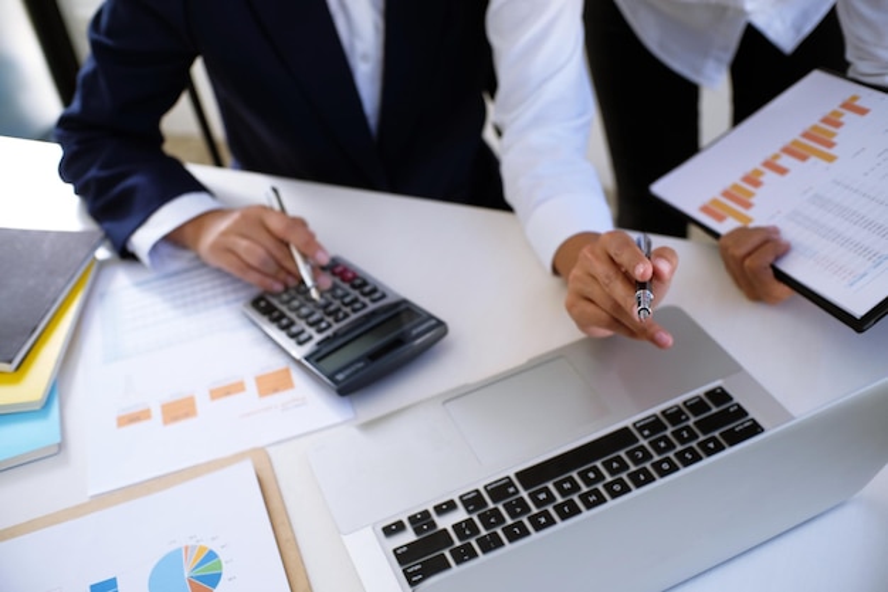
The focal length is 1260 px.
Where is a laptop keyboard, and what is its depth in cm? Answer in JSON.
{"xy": [565, 486], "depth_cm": 86.0}
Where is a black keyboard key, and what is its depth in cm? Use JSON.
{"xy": [576, 457], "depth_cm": 87.8}
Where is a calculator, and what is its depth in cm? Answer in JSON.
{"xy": [346, 327], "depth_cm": 102.0}
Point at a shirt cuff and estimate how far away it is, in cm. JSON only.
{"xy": [163, 226], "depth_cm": 113.1}
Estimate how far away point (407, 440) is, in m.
0.93
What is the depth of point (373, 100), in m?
1.27
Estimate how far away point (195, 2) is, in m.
1.14
